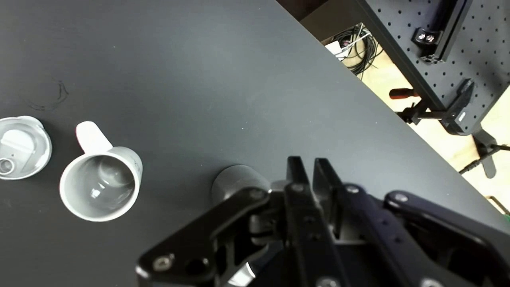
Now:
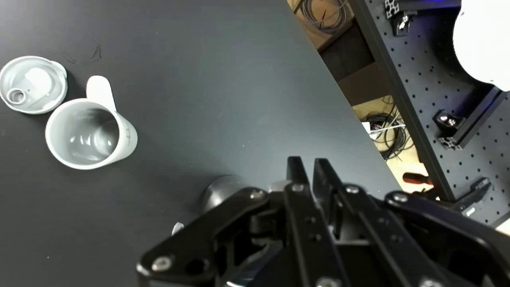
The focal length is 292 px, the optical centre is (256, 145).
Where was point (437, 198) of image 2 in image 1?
[427, 110]
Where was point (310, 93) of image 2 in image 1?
[289, 52]
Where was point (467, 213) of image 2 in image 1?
[460, 120]
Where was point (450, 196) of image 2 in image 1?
[440, 106]
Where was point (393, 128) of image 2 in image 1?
[361, 39]
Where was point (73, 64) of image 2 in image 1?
[43, 111]
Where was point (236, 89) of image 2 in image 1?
[216, 76]
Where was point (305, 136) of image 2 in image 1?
[296, 98]
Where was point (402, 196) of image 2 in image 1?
on the gripper
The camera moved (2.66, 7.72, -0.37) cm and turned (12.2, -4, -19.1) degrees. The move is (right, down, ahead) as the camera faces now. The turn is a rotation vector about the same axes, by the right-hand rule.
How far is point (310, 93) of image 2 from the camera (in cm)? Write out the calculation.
Match in image 1: (289, 52)
Lens distortion: small
Without the rotation = (289, 52) rotated by (-12.2, 4, 19.1) degrees = (326, 134)
Parallax in y = 134 − 93 = 41 px
Pixels from centre = 134 − 145 = -11 px
Depth = (focal length × move down − pixels from centre × move ahead) ÷ parallax = (292 × 7.72 − (-11) × (-0.37)) ÷ 41 = (2254.24 − 4.07) ÷ 41 = 2250.17 ÷ 41 = 54.9 cm
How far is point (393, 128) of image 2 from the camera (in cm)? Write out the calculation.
Match in image 1: (361, 39)
Lens distortion: small
Without the rotation = (361, 39) rotated by (-12.2, 4, 19.1) degrees = (398, 144)
Parallax in y = 144 − 128 = 16 px
Pixels from centre = 144 − 145 = -1 px
Depth = (focal length × move down − pixels from centre × move ahead) ÷ parallax = (292 × 7.72 − (-1) × (-0.37)) ÷ 16 = (2254.24 − 0.37) ÷ 16 = 2253.87 ÷ 16 = 140.9 cm
